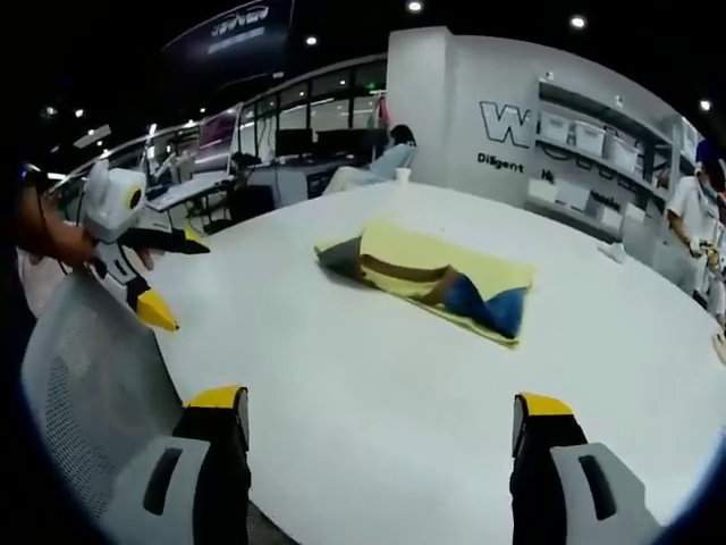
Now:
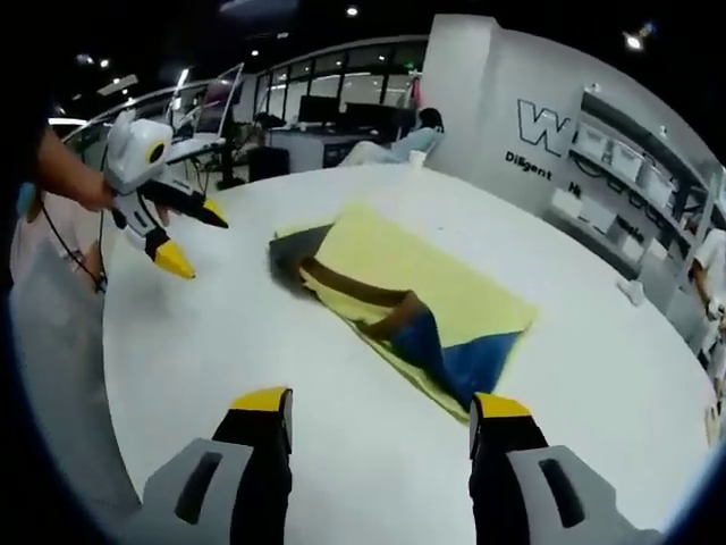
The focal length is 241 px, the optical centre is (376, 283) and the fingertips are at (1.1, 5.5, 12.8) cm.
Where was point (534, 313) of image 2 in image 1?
[534, 272]
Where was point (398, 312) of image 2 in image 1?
[443, 283]
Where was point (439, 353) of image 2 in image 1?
[482, 304]
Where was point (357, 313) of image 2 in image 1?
[412, 290]
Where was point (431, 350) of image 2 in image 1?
[475, 303]
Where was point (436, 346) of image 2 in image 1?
[478, 300]
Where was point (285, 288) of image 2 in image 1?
[346, 286]
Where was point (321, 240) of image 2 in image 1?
[359, 248]
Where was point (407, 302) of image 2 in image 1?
[448, 274]
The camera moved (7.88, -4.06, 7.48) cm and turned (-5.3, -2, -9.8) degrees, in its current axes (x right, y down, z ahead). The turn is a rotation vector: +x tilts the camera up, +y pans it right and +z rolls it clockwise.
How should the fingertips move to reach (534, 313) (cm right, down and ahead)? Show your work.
Same point in image 1: (534, 272)
Lens distortion: large, but it mostly cancels out here
Corrected for the turn = (534, 272) rotated by (5.3, 2, 9.8) degrees = (548, 278)
Disparity in y = 278 − 313 = -35 px
Pixels from centre = 278 − 283 = -5 px
Depth = (focal length × move down − pixels from centre × move ahead) ÷ disparity = (241 × (-4.06) − (-5) × 7.48) ÷ (-35) = (-978.46 − (-37.4)) ÷ (-35) = -941.06 ÷ (-35) = 26.9 cm
Right of the camera ≈ 21.2 cm
Down from the camera ≈ 4.0 cm
From the fingertips = (right, down, depth) − fingertips = (21.2, 4.0, 26.9) − (1.1, 5.5, 12.8) = (20.1, -1.5, 14.1) cm
Between the fingers? no
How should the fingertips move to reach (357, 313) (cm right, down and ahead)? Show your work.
Same point in image 1: (412, 290)
Lens distortion: small
Corrected for the turn = (412, 290) rotated by (5.3, 2, 9.8) degrees = (421, 275)
Disparity in x = 421 − 357 = 64 px
Pixels from centre = 421 − 376 = 45 px
Depth = (focal length × move right − pixels from centre × move ahead) ÷ disparity = (241 × 7.88 − 45 × 7.48) ÷ 64 = (1899.08 − 336.6) ÷ 64 = 1562.48 ÷ 64 = 24.4 cm
Right of the camera = (x − centre x) × depth ÷ focal length = (357 − 376) × 24.4 ÷ 241 = -1.9 cm
Down from the camera = (y − centre y) × depth ÷ focal length = (313 − 283) × 24.4 ÷ 241 = 3.0 cm
From the fingertips = (right, down, depth) − fingertips = (-1.9, 3.0, 24.4) − (1.1, 5.5, 12.8) = (-3.0, -2.5, 11.6) cm
Between the fingers? no
